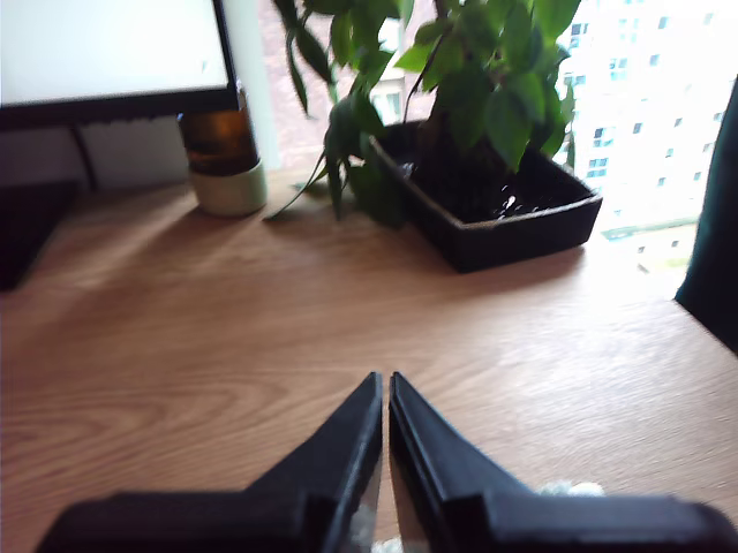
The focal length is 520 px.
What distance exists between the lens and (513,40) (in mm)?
352

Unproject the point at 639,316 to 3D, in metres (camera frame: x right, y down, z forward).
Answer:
(0.161, 0.023, 0.321)

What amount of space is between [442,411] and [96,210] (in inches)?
14.68

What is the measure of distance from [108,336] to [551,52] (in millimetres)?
349

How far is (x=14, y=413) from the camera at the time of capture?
283mm

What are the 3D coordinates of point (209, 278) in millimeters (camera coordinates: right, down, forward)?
(-121, -1, 377)

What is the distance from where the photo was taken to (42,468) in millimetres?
254

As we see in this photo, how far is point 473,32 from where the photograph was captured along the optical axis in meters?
0.355

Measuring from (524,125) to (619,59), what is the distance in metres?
1.634

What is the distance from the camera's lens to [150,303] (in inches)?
14.06

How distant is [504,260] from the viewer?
1.220ft

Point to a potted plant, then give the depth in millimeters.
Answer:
(484, 173), 400 millimeters

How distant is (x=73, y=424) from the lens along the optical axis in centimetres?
27.6

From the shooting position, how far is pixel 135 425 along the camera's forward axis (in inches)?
10.74

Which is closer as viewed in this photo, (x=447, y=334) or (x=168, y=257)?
(x=447, y=334)

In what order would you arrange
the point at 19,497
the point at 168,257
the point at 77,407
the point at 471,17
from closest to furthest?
the point at 19,497
the point at 77,407
the point at 471,17
the point at 168,257

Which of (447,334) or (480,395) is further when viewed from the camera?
(447,334)

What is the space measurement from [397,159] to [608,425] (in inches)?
13.97
